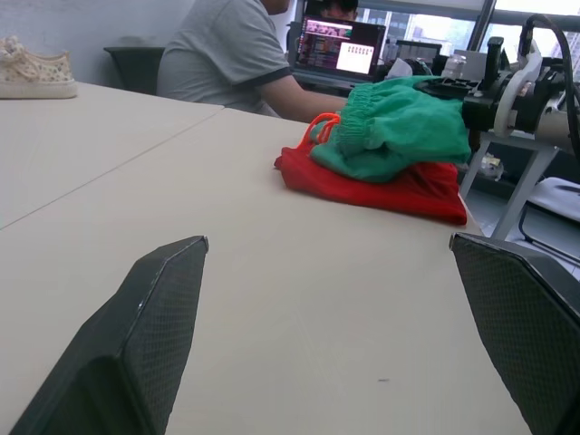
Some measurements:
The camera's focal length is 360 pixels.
[request] Pixel (541, 333) from the person at (232, 53), distance? Tell me briefly.
[reply] Best guess: 36.5 in.
[request] Measure how far pixel (156, 390) and the lit screen at (343, 50) are from each other. Tell me briefly.
[reply] roughly 66.6 in
[request] So how far away from us is the person at (232, 53) in this picture? Answer in a sentence.
[reply] It's 34.3 in away.
[request] ok so the lit screen at (343, 50) and pixel (396, 138), which one is further away from the camera in this shot
Tell me briefly.
[reply] The lit screen at (343, 50), by depth.
[request] Tell which is farther away: pixel (342, 379) or pixel (227, 71). Tell me briefly.
[reply] Pixel (227, 71), by depth.
[request] How far does pixel (227, 71) sit from pixel (124, 61)? Answer in a sentence.
[reply] That's roughly 9.8 in.
[request] Looking at this photo, would you say pixel (541, 333) is nearer to the camera than pixel (124, 61)?
[reply] Yes.
